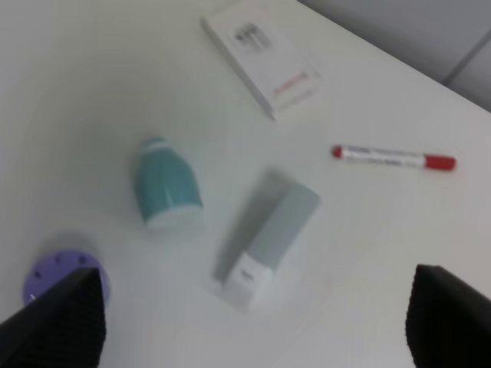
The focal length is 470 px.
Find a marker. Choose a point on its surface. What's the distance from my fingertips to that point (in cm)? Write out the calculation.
Where the fingertips would meet: at (256, 300), depth ≈ 12.0 cm
Marker: at (354, 153), depth ≈ 56.0 cm
Forward = object depth − fingertip depth = 56.0 − 12.0 = 44.0 cm
Right of the fingertips ≈ 12.5 cm
Down from the fingertips ≈ -6.7 cm
Distance = √(forward² + right² + down²) = √(44.0² + 12.5² + (-6.7)²) = 46.2 cm
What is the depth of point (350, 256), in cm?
52.9
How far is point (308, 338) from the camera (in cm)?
49.8
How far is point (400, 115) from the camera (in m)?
0.591
